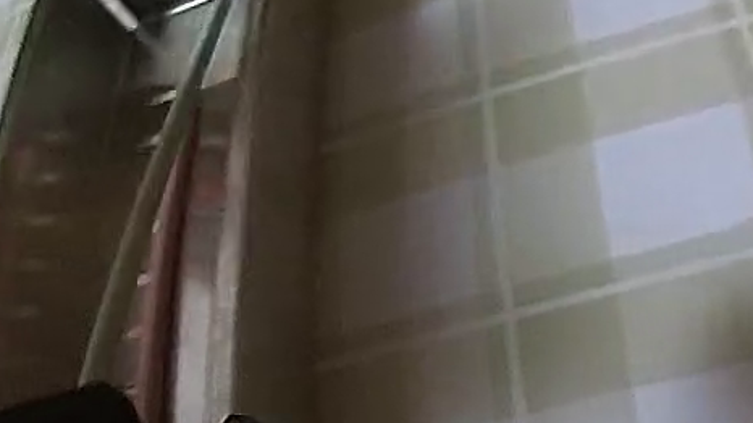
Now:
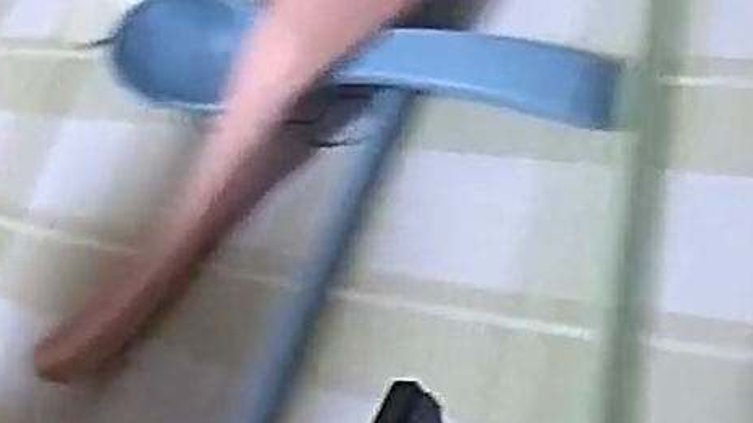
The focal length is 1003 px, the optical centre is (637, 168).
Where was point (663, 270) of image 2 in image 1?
out of view
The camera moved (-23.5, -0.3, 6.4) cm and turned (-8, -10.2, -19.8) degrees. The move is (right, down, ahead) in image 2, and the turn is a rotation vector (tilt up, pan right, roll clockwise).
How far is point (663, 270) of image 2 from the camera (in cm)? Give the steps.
In image 1: out of view, so can't triangulate
Depth by eye: about 20.5 cm
